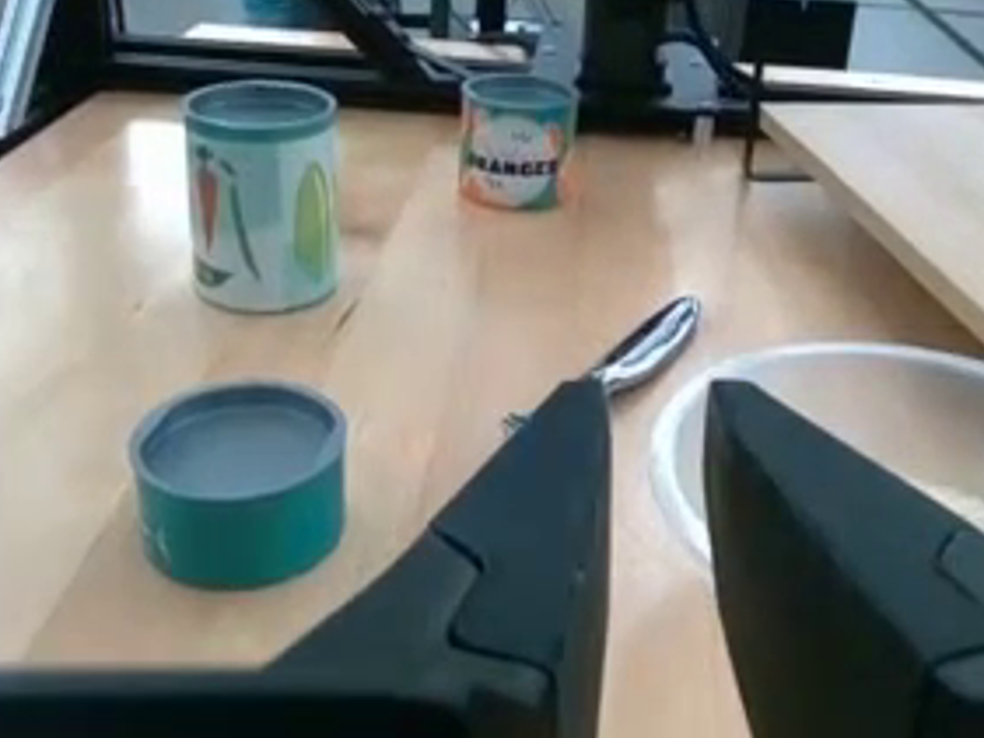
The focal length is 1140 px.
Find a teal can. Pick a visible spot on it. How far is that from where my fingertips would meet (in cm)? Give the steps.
Where the fingertips would meet: pixel (668, 445), depth ≈ 10.9 cm
Teal can: pixel (264, 120), depth ≈ 50.5 cm
Forward = object depth − fingertip depth = 50.5 − 10.9 = 39.6 cm
Right of the fingertips ≈ -14.1 cm
Down from the fingertips ≈ -7.7 cm
Straight-line distance = √(forward² + right² + down²) = √(39.6² + (-14.1)² + (-7.7)²) = 42.7 cm
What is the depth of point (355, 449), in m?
0.40
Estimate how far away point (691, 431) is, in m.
0.36
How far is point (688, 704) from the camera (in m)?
0.30
